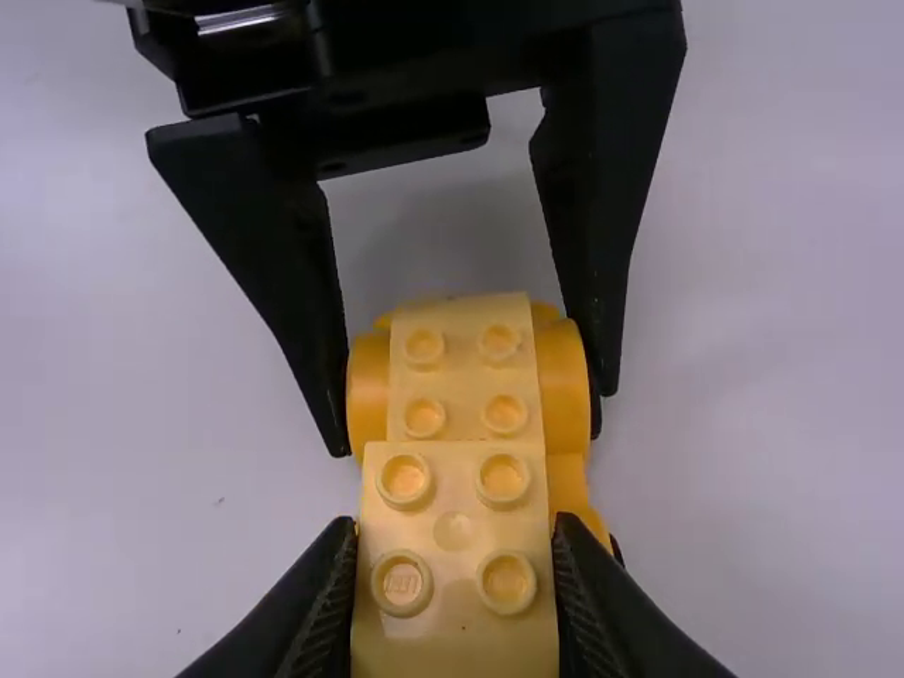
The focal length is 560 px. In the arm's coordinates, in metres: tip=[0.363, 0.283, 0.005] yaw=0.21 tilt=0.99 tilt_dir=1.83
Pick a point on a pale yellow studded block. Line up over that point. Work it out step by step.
Pale yellow studded block: at (452, 595)
Spot straight below the gripper: (457, 548)
Offset right in the image ≈ -0.001 m
Offset up in the image ≈ -0.009 m
Image right, in the arm's axes = (cos(yaw), sin(yaw)) = (cos(0.21), sin(0.21)) = (0.978, 0.208)
Image up, in the arm's axes = (-sin(yaw), cos(yaw)) = (-0.208, 0.978)
Move = offset right × image right + offset up × image up = -0.001 × (0.978, 0.208) + (-0.009) × (-0.208, 0.978) = (0.001, -0.009) m
Goal = tip + move = (0.363, 0.283) + (0.001, -0.009) = (0.364, 0.274) m
Distance to move = √(0.001² + (-0.009)²) = 0.009 m
Lined up to begin with (within 0.02 m)? 0.009 < 0.02, so yes
